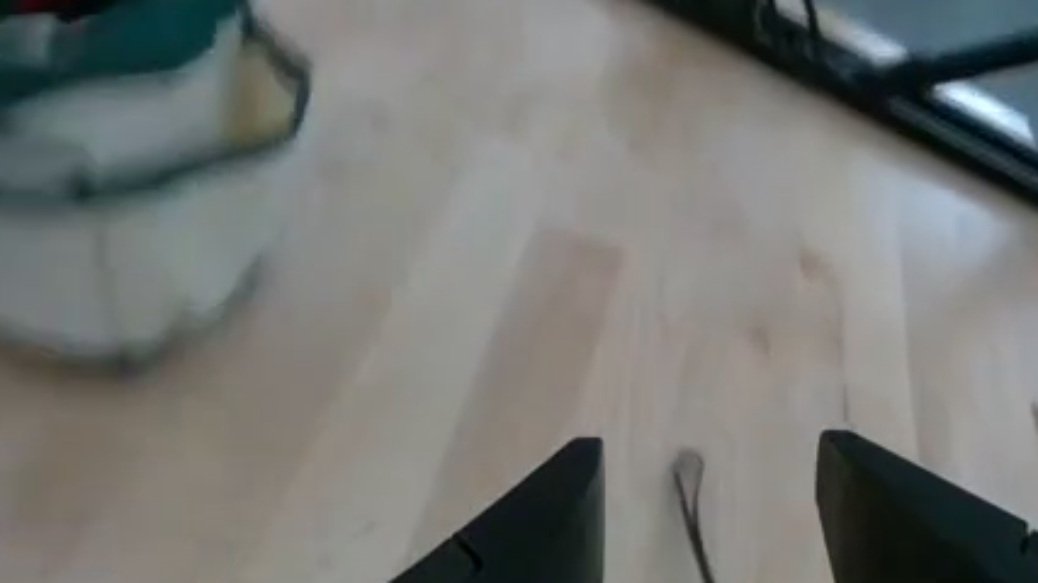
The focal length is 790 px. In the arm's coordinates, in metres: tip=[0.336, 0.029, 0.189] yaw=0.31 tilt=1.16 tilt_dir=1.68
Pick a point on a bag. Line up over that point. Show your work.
Bag: at (66, 146)
Going straight down, the gripper lands: below the image
Offset right in the image ~ -0.131 m
Offset up in the image ~ 0.104 m
Image right, in the arm's axes = (cos(yaw), sin(yaw)) = (cos(0.31), sin(0.31)) = (0.952, 0.305)
Image up, in the arm's axes = (-sin(yaw), cos(yaw)) = (-0.305, 0.952)
Move = offset right * image right + offset up * image up = -0.131 * (0.952, 0.305) + 0.104 * (-0.305, 0.952) = (-0.156, 0.059) m
Goal = tip + move = (0.336, 0.029) + (-0.156, 0.059) = (0.180, 0.088) m
Distance to move = sqrt((-0.156)**2 + 0.059**2) = 0.167 m
Lined up already (within 0.02 m)? 0.167 >= 0.02, so no
